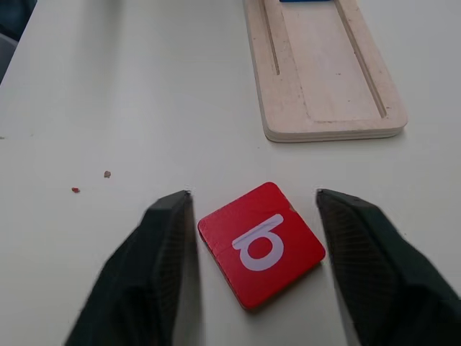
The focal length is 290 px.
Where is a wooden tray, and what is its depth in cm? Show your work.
Pixel: (327, 88)
Edge pixels: (255, 71), (385, 64)
Span in pixels = √((385 - 255)² + (71 - 64)²) = 130 px
Actual span ≈ 6.4 cm
Depth = focal length · actual span / span in pixels = 290 · 6.4 / 130 = 14.3 cm
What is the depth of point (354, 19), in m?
0.15
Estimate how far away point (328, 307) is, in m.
0.09
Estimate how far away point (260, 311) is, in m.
0.09
